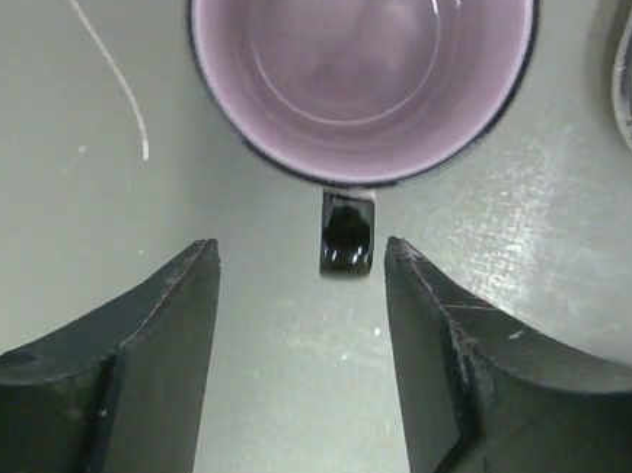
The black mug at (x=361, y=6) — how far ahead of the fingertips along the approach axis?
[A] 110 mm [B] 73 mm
[A] 110 mm
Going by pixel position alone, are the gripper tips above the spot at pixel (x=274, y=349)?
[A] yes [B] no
[A] yes
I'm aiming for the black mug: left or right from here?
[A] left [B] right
[B] right
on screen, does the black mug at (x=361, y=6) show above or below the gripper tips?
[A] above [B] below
[A] above
